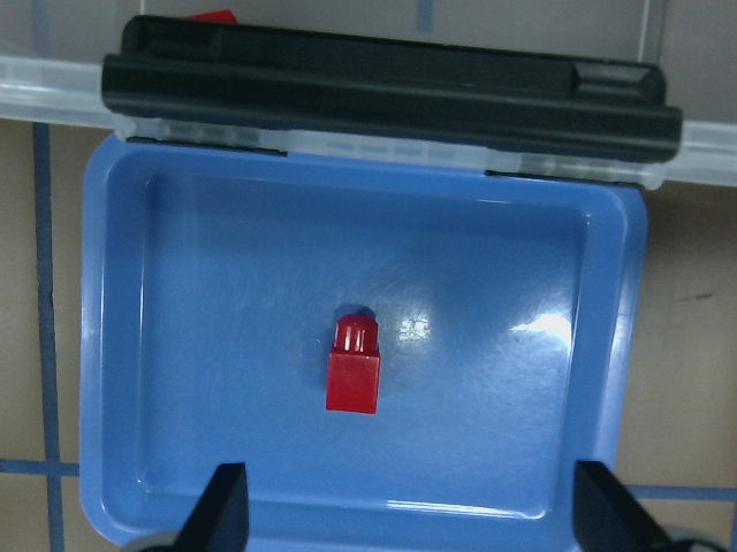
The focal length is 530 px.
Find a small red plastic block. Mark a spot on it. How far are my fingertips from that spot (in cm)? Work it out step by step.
Where the fingertips would meet: at (412, 469), depth ≈ 16.0 cm
Small red plastic block: at (351, 378), depth ≈ 31.8 cm
Forward = object depth - fingertip depth = 31.8 - 16.0 = 15.8 cm
Right of the fingertips ≈ -2.5 cm
Down from the fingertips ≈ 0.3 cm
Straight-line distance = √(forward² + right² + down²) = √(15.8² + (-2.5)² + 0.3²) = 16.0 cm
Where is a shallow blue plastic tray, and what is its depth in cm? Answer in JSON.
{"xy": [507, 461], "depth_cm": 36.1}
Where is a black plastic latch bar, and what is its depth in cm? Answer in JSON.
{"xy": [380, 85], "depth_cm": 16.6}
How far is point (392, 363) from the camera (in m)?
0.352
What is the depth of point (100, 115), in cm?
17.3
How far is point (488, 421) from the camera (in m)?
0.357
